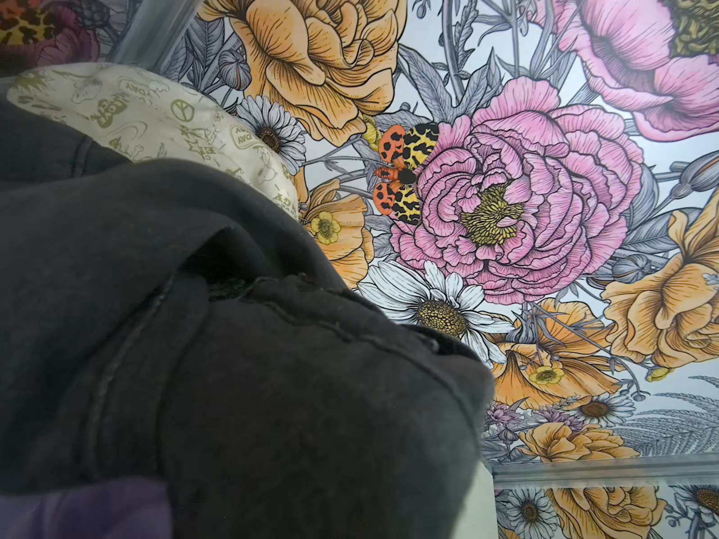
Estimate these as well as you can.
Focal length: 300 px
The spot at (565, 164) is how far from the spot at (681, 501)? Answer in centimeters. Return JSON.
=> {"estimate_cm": 76.4}
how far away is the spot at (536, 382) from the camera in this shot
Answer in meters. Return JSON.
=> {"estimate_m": 0.664}
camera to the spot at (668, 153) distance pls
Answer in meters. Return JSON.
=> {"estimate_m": 0.382}
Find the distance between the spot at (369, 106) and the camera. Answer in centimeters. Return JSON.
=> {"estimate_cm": 42.9}
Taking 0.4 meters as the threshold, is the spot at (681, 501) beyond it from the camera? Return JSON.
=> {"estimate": true}
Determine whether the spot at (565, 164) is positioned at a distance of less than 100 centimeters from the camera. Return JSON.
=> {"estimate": true}
